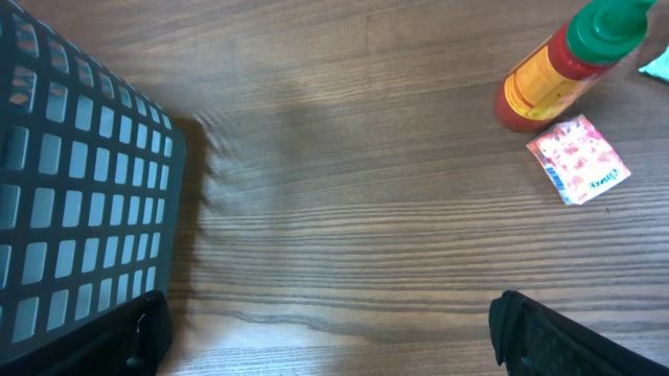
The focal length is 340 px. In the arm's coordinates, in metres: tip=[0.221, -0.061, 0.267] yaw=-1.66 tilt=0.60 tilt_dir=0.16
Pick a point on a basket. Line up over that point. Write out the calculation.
Basket: pixel (73, 188)
Where the gripper would land: (377, 250)
Error right in the image ≈ -0.216 m
Error up in the image ≈ 0.051 m
Image right, in the arm's axes = (cos(yaw), sin(yaw)) = (cos(-1.66), sin(-1.66)) = (-0.089, -0.996)
Image up, in the arm's axes = (-sin(yaw), cos(yaw)) = (0.996, -0.089)
Move = error right * image right + error up * image up = -0.216 * (-0.089, -0.996) + 0.051 * (0.996, -0.089) = (0.070, 0.211) m
New position = tip + move = (0.221, -0.061) + (0.070, 0.211) = (0.291, 0.150) m
Length of the move = sqrt(0.070^2 + 0.211^2) = 0.222 m
Lined up already (within 0.02 m)? 0.222 >= 0.02, so no
